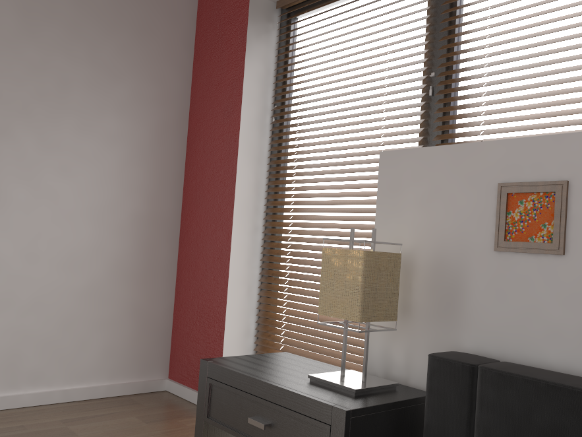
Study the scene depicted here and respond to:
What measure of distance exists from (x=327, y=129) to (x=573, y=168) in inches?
50.6

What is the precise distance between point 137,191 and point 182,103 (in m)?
0.57

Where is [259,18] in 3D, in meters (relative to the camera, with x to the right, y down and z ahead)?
(-0.16, -1.02, 2.99)

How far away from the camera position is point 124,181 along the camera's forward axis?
3048mm

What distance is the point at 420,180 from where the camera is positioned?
1.95 meters

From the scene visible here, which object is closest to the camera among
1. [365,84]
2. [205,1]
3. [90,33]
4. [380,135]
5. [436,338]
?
[436,338]

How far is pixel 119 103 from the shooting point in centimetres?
303

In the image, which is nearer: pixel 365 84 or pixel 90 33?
pixel 365 84

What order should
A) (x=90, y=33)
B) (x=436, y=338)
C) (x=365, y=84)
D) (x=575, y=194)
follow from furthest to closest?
(x=90, y=33) > (x=365, y=84) > (x=436, y=338) > (x=575, y=194)

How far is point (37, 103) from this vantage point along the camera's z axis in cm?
276

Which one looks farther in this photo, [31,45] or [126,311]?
[126,311]

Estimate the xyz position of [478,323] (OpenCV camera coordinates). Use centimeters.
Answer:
(56, 31, 175)

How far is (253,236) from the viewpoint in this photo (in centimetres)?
298

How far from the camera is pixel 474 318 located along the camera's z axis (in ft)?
5.77

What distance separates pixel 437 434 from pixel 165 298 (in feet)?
6.41

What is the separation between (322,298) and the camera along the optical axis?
182cm

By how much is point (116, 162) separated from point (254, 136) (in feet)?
2.39

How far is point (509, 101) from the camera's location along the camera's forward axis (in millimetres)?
2031

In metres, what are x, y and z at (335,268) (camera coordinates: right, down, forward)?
(0.14, 0.15, 1.79)

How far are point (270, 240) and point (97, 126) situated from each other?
3.44 feet

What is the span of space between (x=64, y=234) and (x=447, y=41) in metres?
1.96

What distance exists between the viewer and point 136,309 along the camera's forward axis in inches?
122

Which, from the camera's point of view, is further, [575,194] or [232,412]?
[232,412]
